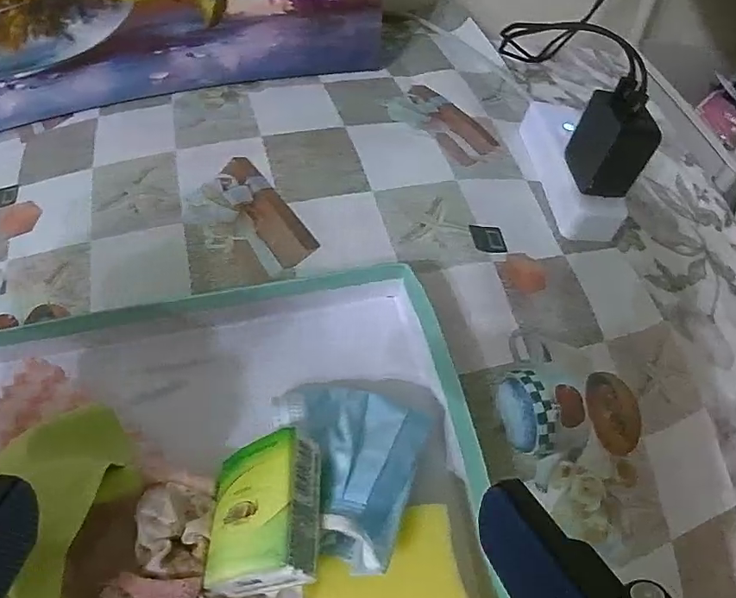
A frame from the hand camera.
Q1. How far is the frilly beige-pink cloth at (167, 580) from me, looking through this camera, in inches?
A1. 7.3 inches

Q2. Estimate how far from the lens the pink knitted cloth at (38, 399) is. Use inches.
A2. 8.7 inches

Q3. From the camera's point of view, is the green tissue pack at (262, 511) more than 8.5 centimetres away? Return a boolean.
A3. true

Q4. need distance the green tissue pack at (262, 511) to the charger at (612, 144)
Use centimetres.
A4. 28.9 centimetres

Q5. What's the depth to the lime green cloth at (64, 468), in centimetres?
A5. 17.5 centimetres

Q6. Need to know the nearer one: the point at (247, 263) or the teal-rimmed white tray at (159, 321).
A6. the teal-rimmed white tray at (159, 321)

